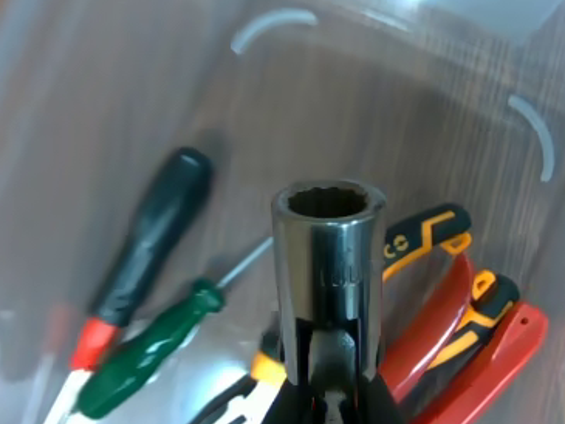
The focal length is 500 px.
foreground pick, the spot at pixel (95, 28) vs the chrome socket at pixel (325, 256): The chrome socket at pixel (325, 256)
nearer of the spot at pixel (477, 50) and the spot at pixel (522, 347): The spot at pixel (522, 347)
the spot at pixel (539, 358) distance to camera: 7.8 inches
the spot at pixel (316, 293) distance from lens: 3.0 inches
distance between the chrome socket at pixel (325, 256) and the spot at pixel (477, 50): 6.8 inches
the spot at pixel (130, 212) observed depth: 8.9 inches
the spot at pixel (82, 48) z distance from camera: 9.2 inches
